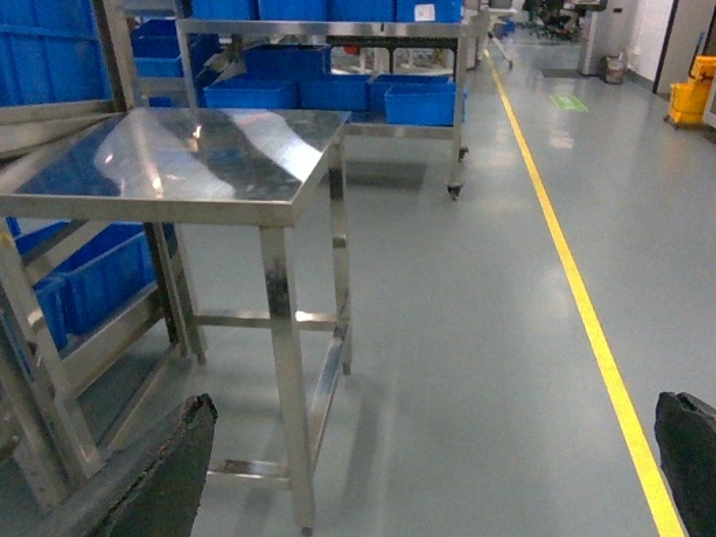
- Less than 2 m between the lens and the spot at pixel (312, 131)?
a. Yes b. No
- a
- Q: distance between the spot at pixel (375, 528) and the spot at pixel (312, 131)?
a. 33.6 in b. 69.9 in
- a
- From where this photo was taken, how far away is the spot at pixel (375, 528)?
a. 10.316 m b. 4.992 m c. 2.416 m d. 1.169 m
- d
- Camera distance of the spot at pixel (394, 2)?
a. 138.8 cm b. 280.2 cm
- b
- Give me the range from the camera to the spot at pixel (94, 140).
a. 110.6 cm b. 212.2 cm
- a
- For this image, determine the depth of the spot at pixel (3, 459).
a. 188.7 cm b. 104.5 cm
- b
